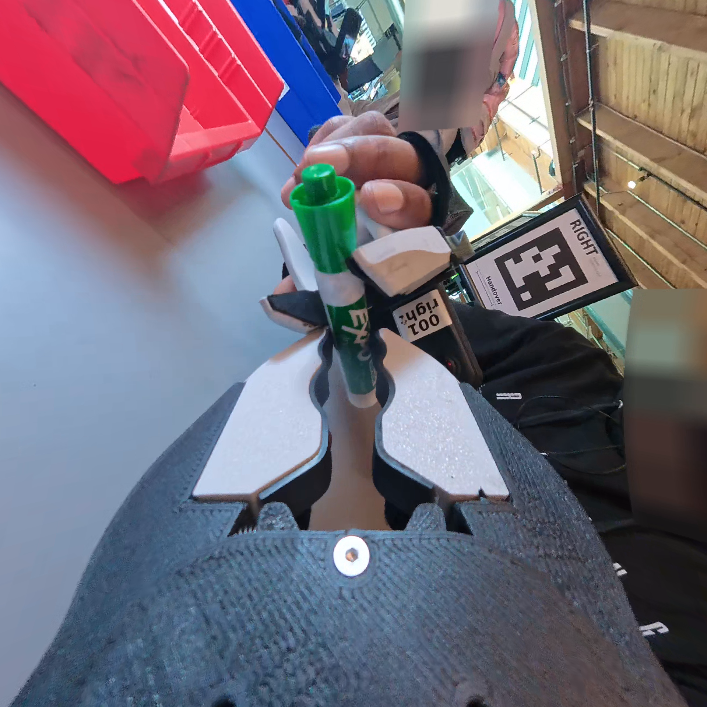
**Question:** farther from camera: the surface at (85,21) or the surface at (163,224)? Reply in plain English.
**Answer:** The surface at (163,224).

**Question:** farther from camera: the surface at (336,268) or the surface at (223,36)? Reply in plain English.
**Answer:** The surface at (223,36).

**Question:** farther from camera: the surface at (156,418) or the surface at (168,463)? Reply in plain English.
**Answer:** The surface at (156,418).

